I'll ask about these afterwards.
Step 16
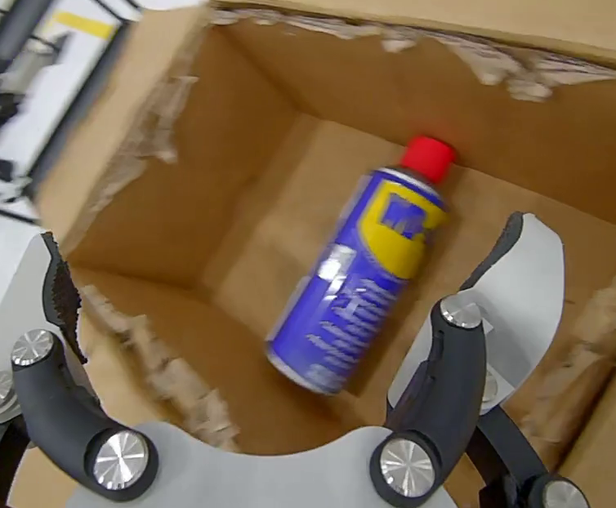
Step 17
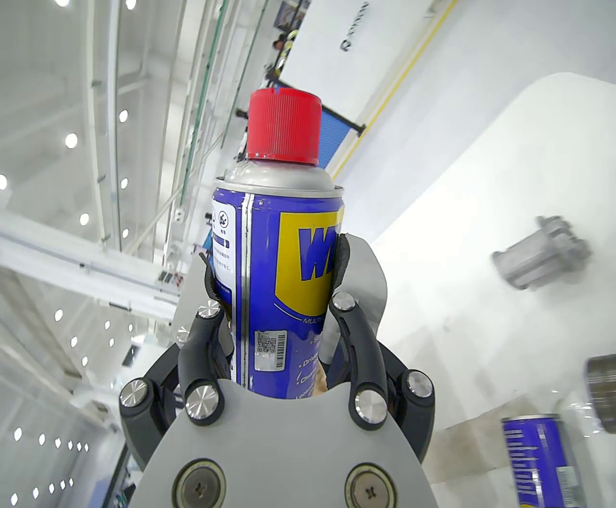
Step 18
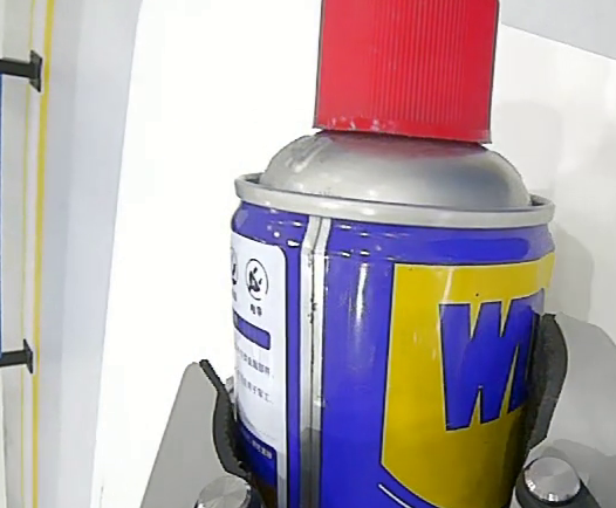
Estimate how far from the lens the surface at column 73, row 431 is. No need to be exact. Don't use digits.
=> Two hundred eighty-one centimetres
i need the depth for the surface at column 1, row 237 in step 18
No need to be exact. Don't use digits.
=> Two hundred eighty centimetres
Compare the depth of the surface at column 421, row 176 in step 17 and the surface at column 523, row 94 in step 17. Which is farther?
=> The surface at column 421, row 176 in step 17
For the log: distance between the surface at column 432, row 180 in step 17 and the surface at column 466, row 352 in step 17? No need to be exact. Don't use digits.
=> One hundred thirty-three centimetres
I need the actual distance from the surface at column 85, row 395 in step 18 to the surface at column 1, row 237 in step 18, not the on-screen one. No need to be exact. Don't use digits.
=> Seventy-nine centimetres
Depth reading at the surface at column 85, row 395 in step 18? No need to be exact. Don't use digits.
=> Two hundred sixty-one centimetres
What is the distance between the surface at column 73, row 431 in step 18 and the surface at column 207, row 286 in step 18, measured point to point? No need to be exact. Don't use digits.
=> Two hundred eighty-six centimetres
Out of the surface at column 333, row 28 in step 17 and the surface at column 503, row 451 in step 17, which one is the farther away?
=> The surface at column 333, row 28 in step 17
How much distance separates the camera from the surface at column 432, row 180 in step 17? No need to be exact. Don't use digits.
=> One hundred thirty centimetres
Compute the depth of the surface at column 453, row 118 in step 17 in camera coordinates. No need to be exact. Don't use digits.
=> One hundred twenty-nine centimetres
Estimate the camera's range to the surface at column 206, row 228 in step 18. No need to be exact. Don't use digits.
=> Twenty-eight centimetres
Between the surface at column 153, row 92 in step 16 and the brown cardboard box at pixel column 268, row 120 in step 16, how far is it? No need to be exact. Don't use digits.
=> Twelve centimetres
